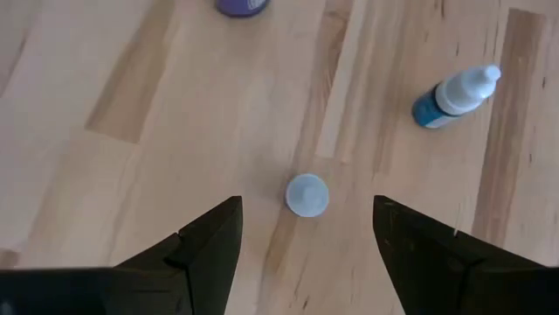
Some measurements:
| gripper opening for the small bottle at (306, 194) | 18 mm |
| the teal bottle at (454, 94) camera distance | 120 mm |
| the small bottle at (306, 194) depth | 111 mm |
